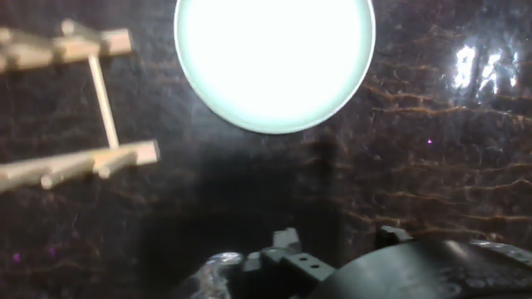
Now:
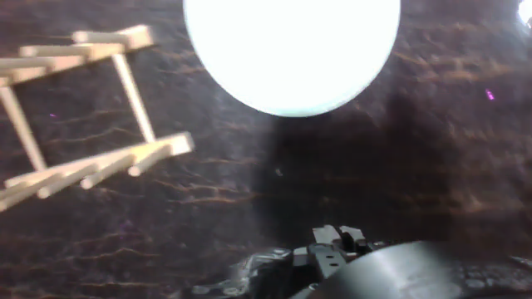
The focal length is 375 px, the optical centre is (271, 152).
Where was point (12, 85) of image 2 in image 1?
out of view
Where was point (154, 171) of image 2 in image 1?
[112, 180]
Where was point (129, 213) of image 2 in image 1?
[78, 225]
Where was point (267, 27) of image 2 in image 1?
[248, 45]
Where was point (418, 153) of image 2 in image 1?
[380, 179]
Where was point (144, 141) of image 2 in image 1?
[106, 146]
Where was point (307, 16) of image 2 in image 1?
[287, 39]
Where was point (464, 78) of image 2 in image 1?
[424, 112]
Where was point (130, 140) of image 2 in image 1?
[90, 145]
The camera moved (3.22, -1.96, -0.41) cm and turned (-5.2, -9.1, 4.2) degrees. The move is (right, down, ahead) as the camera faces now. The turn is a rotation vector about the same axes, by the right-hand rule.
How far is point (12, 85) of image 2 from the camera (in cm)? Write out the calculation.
Same point in image 1: out of view, so can't triangulate
Depth by eye: about 40.9 cm
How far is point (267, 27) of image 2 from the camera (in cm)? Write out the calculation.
Same point in image 1: (248, 45)
Lens distortion: small
Without the rotation = (248, 45) rotated by (5.2, 9.1, -4.2) degrees = (299, 7)
Parallax in x = 299 - 267 = 32 px
Pixels from centre = 299 - 271 = 28 px
Depth = (focal length * move right - pixels from centre * move ahead) / parallax = (375 * 3.22 - 28 * (-0.41)) / 32 = (1207.5 - (-11.48)) / 32 = 1218.98 / 32 = 38.1 cm
